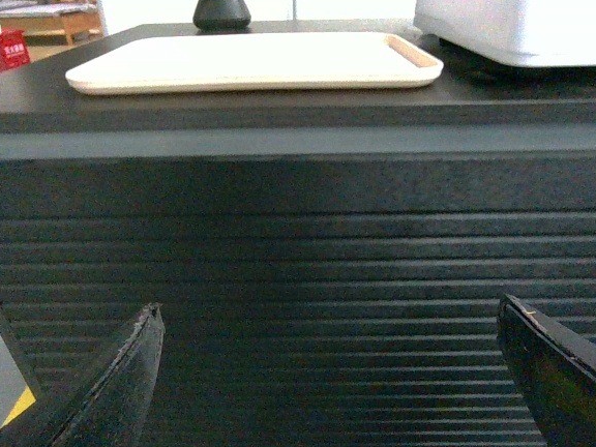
How far do I shift left or right to line up with the scale at pixel (523, 12)? Report lengths in meters.
Right: 0.156 metres.

How far past the fingertips, in the pointing direction, is the scale at pixel (523, 12)? Report lengths in meters.
0.245 metres.

What up/down adjustment of the end effector, in its own frame, centers it on the scale at pixel (523, 12)? Report lengths in meters.
Up: 0.046 metres.

